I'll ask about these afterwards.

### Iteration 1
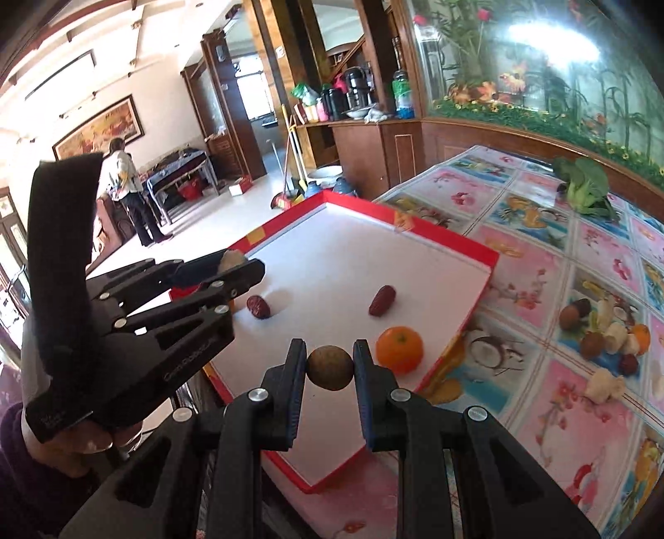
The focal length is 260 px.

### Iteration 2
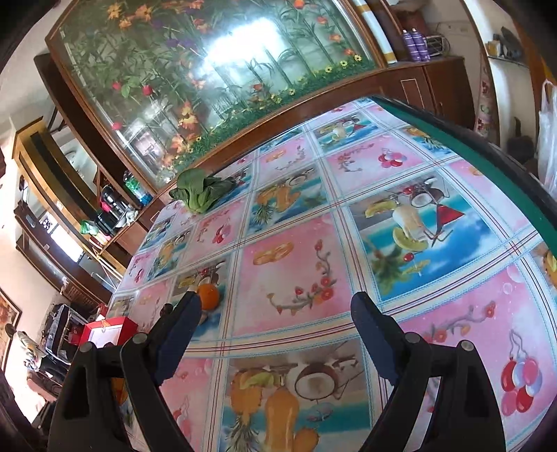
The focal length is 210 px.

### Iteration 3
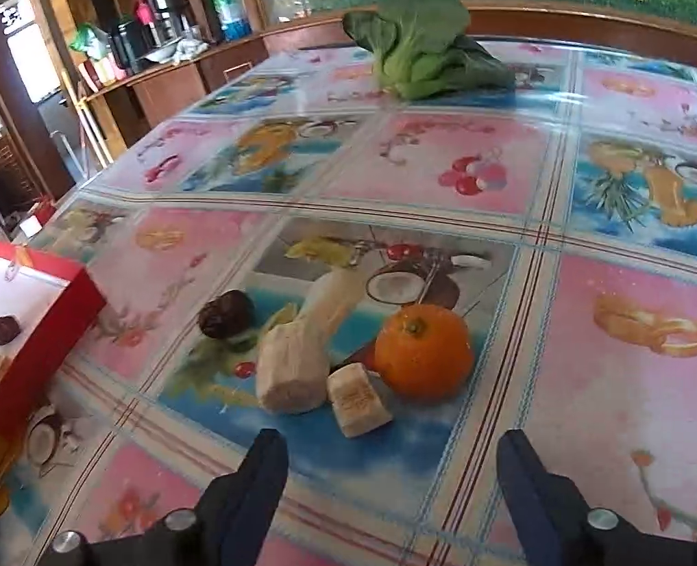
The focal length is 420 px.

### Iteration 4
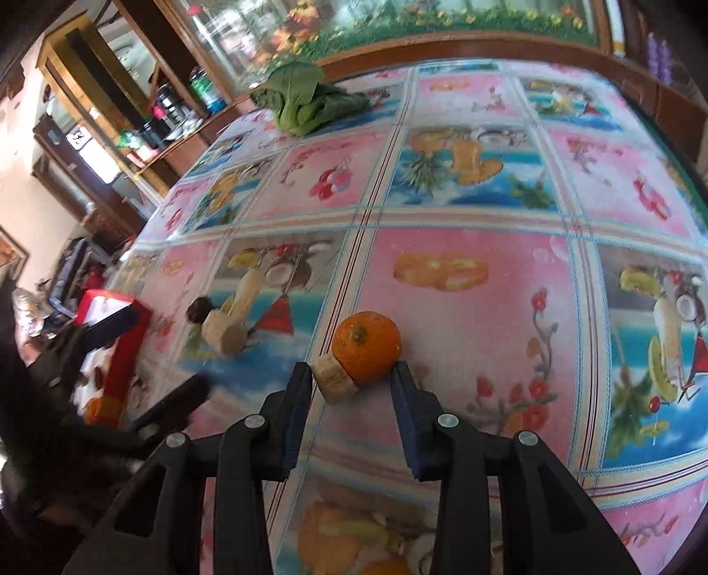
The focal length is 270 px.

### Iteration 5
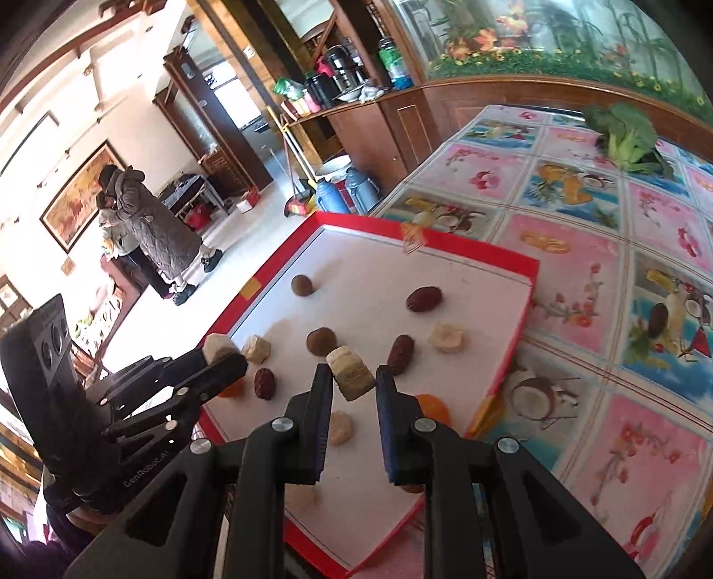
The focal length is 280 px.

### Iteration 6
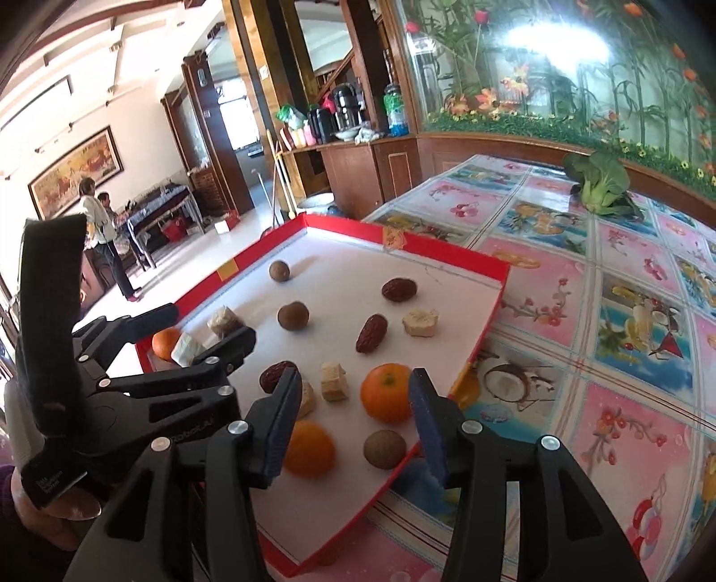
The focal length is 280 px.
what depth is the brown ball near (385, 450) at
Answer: 12.2 cm.
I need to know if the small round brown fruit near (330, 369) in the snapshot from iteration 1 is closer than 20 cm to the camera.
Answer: Yes.
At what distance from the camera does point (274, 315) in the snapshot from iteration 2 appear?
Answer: 18.8 cm.
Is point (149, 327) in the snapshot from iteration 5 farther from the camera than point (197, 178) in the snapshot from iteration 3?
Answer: Yes.
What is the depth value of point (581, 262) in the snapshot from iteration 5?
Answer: 17.8 cm.
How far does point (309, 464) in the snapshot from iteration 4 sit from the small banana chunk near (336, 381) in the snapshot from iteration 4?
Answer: 5.0 cm.
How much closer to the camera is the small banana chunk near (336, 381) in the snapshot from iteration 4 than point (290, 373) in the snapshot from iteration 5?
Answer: 11.4 cm.
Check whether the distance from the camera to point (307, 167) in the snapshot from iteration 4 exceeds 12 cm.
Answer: Yes.
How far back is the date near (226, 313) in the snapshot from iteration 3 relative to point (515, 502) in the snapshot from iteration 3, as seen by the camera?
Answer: 9.0 cm.
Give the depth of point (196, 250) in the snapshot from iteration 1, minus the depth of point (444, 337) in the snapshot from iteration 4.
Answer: 195.6 cm.
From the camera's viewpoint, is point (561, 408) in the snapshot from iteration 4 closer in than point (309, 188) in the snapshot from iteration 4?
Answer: Yes.
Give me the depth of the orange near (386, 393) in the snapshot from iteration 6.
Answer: 13.7 cm.
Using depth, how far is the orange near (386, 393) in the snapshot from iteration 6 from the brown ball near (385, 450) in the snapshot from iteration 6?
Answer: 3.0 cm.
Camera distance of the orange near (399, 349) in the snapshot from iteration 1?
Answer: 16.0 cm.
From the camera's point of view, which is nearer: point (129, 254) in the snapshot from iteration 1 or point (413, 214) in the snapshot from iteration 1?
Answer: Point (413, 214) in the snapshot from iteration 1.
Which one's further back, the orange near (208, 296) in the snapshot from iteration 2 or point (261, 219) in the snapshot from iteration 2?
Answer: Point (261, 219) in the snapshot from iteration 2.
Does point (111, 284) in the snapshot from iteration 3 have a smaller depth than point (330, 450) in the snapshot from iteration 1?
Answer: No.
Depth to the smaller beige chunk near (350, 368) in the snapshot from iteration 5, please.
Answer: 12.0 cm.
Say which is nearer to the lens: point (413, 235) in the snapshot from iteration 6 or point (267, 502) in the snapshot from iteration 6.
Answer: Point (267, 502) in the snapshot from iteration 6.
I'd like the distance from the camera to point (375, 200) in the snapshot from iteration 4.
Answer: 18.9 cm.
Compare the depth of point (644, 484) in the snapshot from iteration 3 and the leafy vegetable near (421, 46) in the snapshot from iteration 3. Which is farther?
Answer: The leafy vegetable near (421, 46) in the snapshot from iteration 3.
